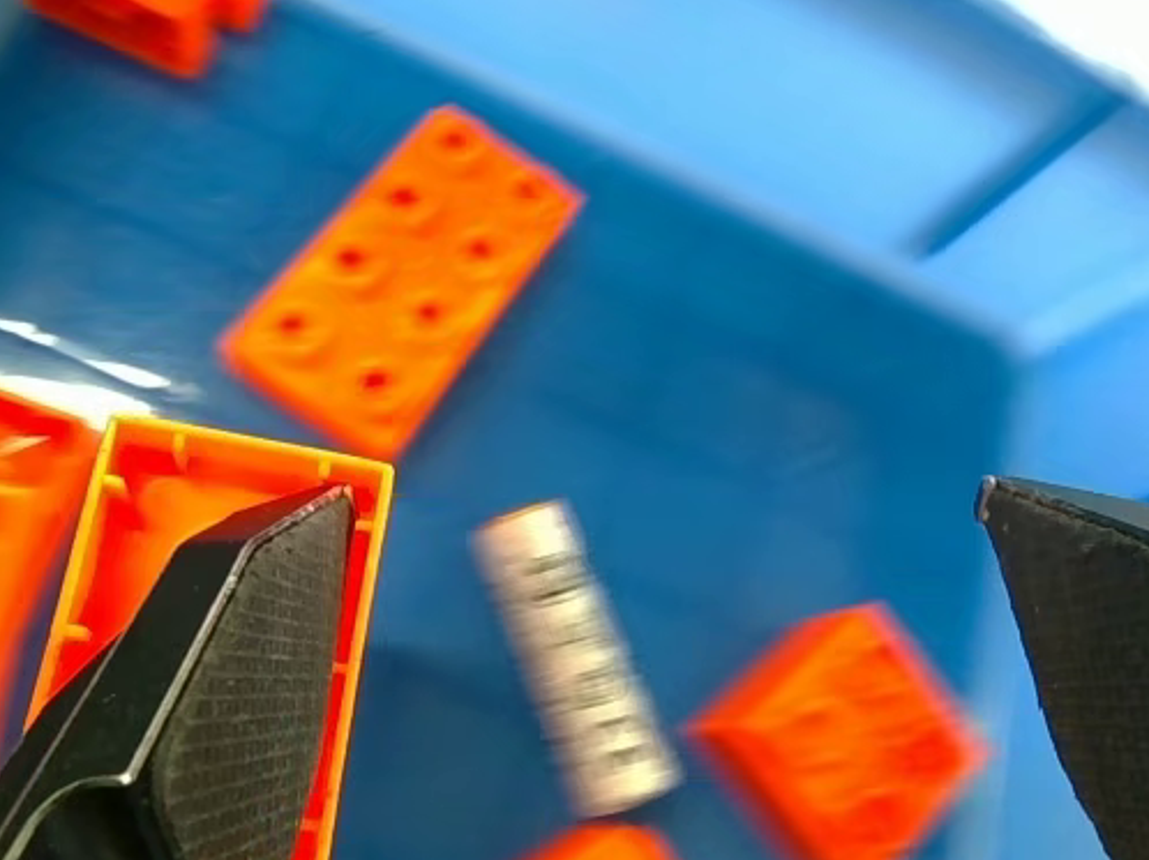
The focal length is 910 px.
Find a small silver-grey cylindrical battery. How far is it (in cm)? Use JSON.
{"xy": [619, 762], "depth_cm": 13.1}
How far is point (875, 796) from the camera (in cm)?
13.7
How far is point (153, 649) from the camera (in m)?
0.063
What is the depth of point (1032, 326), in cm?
18.8
